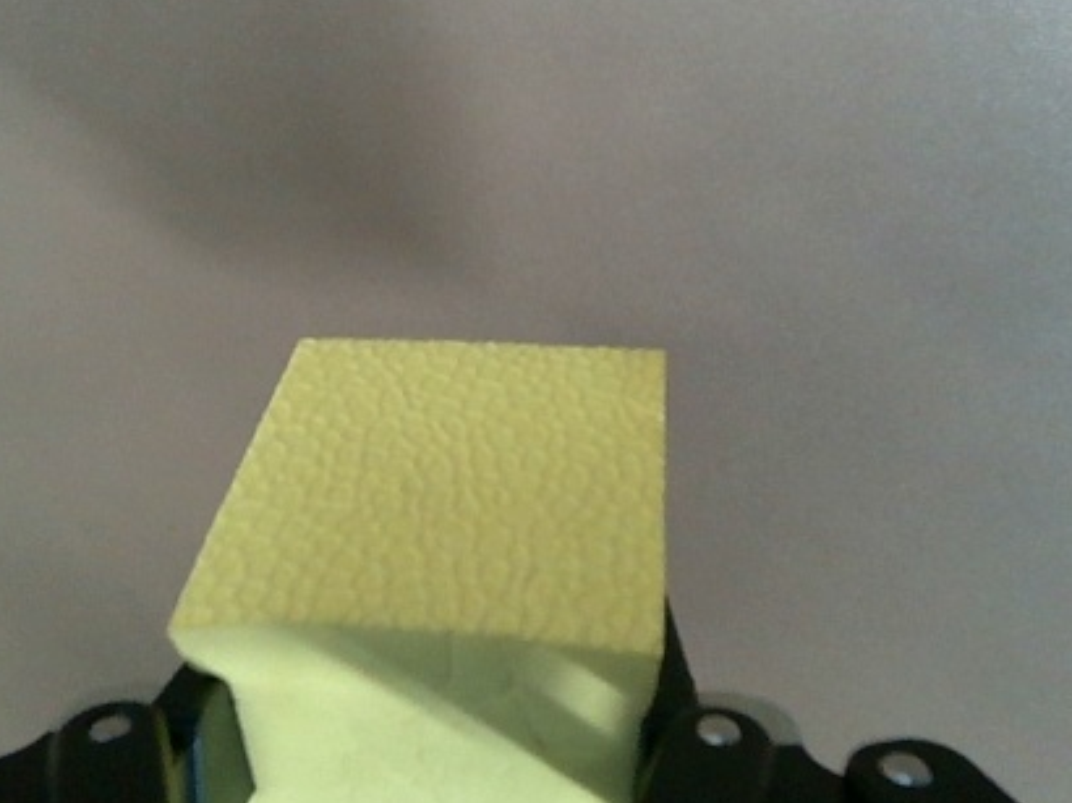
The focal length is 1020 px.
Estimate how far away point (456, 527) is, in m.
0.13
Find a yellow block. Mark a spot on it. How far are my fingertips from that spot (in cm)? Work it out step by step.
Where the fingertips would meet: pixel (452, 669), depth ≈ 16.4 cm
Yellow block: pixel (422, 595), depth ≈ 11.9 cm
Forward = object depth - fingertip depth = 11.9 - 16.4 = -4.5 cm
Right of the fingertips ≈ -0.1 cm
Down from the fingertips ≈ -2.6 cm
Straight-line distance = √(forward² + right² + down²) = √((-4.5)² + (-0.1)² + (-2.6)²) = 5.2 cm
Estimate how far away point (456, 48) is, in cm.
24.4
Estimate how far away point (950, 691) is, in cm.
33.4
